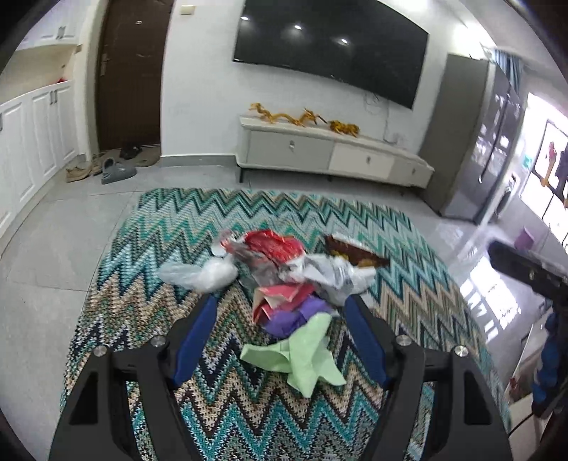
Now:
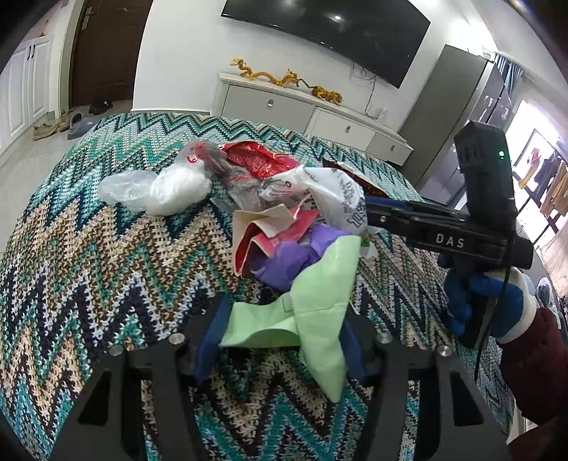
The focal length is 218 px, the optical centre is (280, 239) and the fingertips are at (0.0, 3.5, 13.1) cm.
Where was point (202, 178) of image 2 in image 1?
[231, 268]
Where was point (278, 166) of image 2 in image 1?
[287, 247]
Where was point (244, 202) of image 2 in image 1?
[261, 280]
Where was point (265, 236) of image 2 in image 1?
[269, 307]
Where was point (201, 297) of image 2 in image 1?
[232, 343]
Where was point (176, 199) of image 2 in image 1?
[216, 284]
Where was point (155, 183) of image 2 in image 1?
[201, 275]
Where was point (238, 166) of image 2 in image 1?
[258, 251]
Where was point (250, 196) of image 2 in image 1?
[266, 275]
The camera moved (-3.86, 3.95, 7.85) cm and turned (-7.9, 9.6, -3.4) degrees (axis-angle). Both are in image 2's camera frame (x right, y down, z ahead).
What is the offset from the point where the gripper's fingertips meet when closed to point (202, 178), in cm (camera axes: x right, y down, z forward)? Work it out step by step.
Same point in image 1: (231, 268)
Lens distortion: too large to triangulate
Depth by eye ≈ 14.5 cm
Right of the camera ≈ -5.6 cm
Down from the camera ≈ -4.3 cm
Offset = (right, down, depth) - fingertips = (-5.6, -4.3, 14.5) - (0.0, 3.5, 13.1) = (-5.6, -7.8, 1.4) cm
Between the fingers? no
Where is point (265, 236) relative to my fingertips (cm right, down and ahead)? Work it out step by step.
Same point in image 1: (269, 307)
Lens distortion: too large to triangulate
Depth by eye ≈ 12.0 cm
Right of the camera = (x - centre x) × depth / focal length = (265 - 280) × 12.0 / 218 = -0.8 cm
Down from the camera = (y - centre y) × depth / focal length = (236 - 239) × 12.0 / 218 = -0.2 cm
Offset = (right, down, depth) - fingertips = (-0.8, -0.2, 12.0) - (0.0, 3.5, 13.1) = (-0.8, -3.7, -1.1) cm
Between the fingers? no
